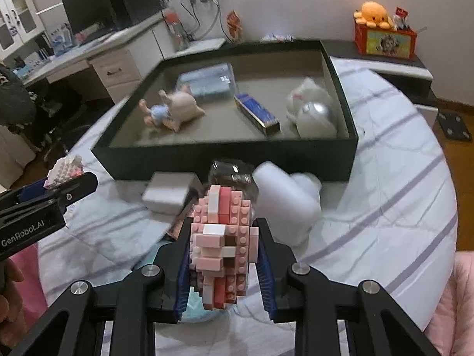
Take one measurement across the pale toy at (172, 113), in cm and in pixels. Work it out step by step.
True size ≈ 5.9 cm
Edges: (161, 89), (179, 128)
Size in pixels = sqrt((179 - 161)^2 + (128 - 89)^2) = 43 px
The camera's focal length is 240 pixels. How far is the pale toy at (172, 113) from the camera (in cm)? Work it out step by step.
Distance from the camera = focal length * true size / size in pixels = 240 * 5.9 / 43 = 32.9 cm
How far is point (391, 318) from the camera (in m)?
0.047
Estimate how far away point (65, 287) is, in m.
0.192
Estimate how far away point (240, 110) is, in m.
0.315
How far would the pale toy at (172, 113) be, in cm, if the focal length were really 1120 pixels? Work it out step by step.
Distance from the camera = focal length * true size / size in pixels = 1120 * 5.9 / 43 = 153.7 cm
